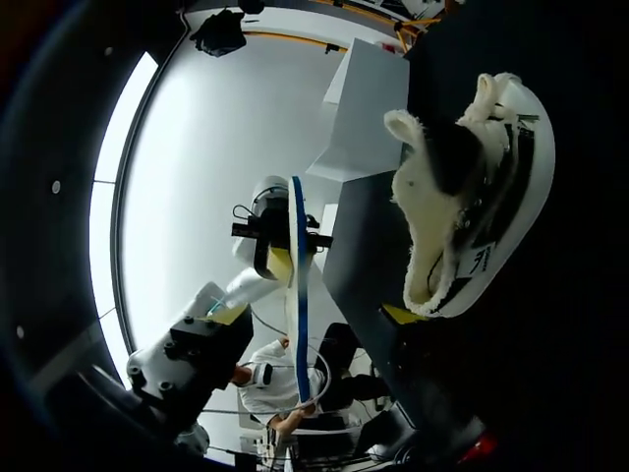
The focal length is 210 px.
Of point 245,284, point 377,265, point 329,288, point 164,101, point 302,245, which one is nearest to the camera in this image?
point 302,245

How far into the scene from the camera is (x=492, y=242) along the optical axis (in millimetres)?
111

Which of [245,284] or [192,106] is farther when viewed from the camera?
[192,106]

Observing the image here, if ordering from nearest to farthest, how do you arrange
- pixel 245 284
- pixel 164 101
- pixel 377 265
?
pixel 377 265, pixel 245 284, pixel 164 101

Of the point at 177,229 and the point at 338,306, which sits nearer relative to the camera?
the point at 338,306

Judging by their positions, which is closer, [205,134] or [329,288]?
[329,288]

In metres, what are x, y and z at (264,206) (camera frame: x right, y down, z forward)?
(-0.076, -0.042, 0.301)

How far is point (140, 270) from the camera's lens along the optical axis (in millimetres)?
1300

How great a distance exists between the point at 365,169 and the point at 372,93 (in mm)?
169

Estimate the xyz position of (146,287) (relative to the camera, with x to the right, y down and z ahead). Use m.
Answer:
(-1.487, 0.472, 1.326)

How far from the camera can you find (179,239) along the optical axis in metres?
1.335

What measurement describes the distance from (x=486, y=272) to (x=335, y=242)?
0.557 meters

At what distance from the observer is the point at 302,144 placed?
140.0 centimetres

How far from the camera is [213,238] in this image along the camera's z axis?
137.6 centimetres

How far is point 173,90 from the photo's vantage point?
1.142m

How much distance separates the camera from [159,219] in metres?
1.289

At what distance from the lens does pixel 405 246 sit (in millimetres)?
302

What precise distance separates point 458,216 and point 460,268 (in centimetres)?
5.4

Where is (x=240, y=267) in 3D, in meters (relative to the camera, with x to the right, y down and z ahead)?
(-0.550, 0.247, 1.427)

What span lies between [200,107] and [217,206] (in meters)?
0.836

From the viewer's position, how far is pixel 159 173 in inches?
48.75

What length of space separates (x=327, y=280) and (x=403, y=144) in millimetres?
496

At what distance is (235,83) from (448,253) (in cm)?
180.4
